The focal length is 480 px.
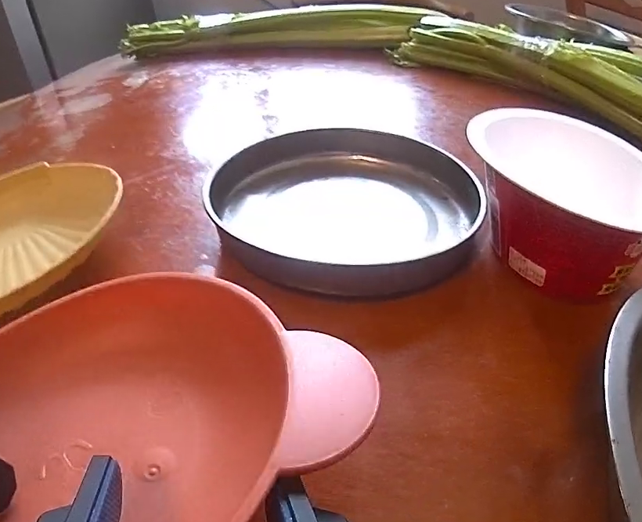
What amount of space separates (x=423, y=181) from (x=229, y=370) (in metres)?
0.17

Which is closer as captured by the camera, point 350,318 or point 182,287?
point 182,287

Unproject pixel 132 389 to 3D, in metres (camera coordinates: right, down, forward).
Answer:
(-0.062, 0.042, 0.146)

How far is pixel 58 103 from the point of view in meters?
0.47

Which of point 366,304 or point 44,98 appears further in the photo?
point 44,98

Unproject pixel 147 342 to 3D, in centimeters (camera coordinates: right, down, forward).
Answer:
(-5.9, 2.8, 15.6)

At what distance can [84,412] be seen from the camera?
5.56 inches

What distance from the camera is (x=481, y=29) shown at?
0.43 m

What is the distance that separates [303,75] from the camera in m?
0.45

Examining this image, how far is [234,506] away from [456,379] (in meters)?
0.09

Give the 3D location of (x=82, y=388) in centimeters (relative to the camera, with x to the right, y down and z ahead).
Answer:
(-8.2, 4.3, 14.8)

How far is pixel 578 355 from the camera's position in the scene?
0.578 feet

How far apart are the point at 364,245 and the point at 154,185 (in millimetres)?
142

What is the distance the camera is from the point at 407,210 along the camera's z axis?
0.830 ft

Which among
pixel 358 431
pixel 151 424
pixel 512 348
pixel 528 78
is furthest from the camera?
pixel 528 78

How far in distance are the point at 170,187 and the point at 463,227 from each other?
0.17m

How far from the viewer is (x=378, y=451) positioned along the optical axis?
14.6cm

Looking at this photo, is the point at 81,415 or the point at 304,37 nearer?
the point at 81,415

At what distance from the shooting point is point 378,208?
254mm

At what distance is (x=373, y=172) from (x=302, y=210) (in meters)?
0.06

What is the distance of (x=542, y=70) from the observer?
39.2 cm

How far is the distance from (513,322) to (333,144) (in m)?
0.15

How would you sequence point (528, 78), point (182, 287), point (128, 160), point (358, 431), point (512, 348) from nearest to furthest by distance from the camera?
point (358, 431) < point (182, 287) < point (512, 348) < point (128, 160) < point (528, 78)
